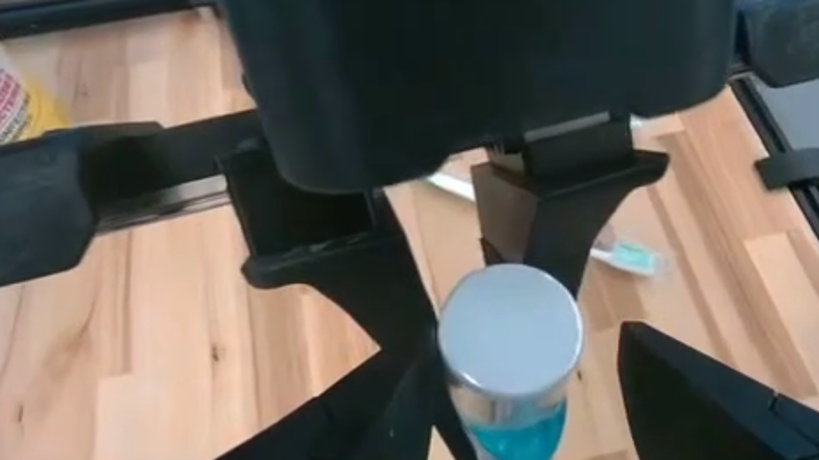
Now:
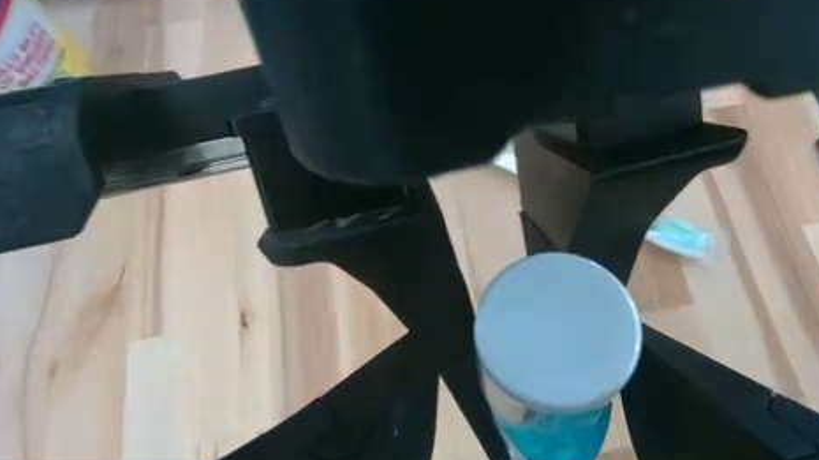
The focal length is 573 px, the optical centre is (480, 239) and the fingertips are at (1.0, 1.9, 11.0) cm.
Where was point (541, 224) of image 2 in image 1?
[498, 246]
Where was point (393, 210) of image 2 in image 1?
[361, 235]
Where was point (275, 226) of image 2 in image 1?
[255, 254]
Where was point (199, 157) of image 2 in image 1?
[181, 197]
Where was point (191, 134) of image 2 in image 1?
[173, 176]
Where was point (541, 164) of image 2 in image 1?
[495, 193]
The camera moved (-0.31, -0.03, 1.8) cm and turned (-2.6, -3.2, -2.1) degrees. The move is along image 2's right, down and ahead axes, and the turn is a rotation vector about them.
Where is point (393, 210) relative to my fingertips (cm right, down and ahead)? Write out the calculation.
Same point in image 1: (361, 235)
Lens distortion: small
With the camera's turn undone = (361, 235) rotated by (2.6, 3.2, 2.1) degrees = (395, 205)
Disparity in y = 205 - 210 = -5 px, too small to triangulate
Depth by eye ≈ 9.2 cm
Right of the camera = (x - centre x) · depth / focal length = (393 - 480) · 9.2 / 573 = -1.4 cm
Down from the camera = (y - centre y) · depth / focal length = (210 - 239) · 9.2 / 573 = -0.5 cm
From the fingertips = (right, down, depth) - fingertips = (-1.4, -0.5, 9.2) - (1.0, 1.9, 11.0) = (-2.4, -2.4, -1.8) cm
Would closing now pinch that exact spot? no
